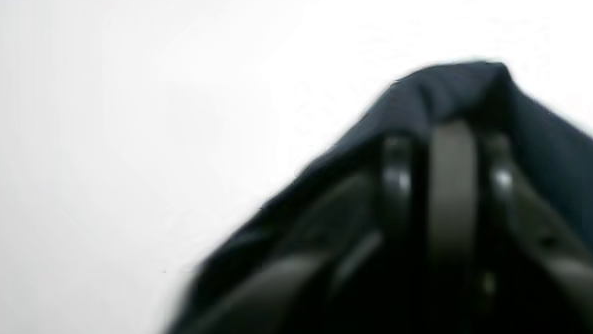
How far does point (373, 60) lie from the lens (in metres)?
0.233

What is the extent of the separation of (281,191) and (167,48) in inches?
3.07

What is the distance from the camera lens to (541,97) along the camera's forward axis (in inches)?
8.75

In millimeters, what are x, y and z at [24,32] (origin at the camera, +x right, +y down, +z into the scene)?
(-100, -51, 241)

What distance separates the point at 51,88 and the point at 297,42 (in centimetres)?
9.2

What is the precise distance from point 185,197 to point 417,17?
0.127 meters

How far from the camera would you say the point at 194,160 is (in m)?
0.212

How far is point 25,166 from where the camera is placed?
0.697 ft

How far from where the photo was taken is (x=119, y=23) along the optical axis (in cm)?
24.3

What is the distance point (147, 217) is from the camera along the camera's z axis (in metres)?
0.202

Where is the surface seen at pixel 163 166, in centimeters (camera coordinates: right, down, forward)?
(-4.5, 0.0, 21.1)

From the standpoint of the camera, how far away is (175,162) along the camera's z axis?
212 millimetres

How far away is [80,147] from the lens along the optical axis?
215mm

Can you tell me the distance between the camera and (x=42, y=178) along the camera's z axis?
21.0cm

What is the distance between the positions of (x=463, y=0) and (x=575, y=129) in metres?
0.083

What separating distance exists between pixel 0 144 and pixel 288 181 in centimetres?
9.8

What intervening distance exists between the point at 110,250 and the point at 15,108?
6.7cm

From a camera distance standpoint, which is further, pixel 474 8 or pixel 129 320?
pixel 474 8

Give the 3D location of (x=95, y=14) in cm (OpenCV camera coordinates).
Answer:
(-7.7, -6.0, 24.5)
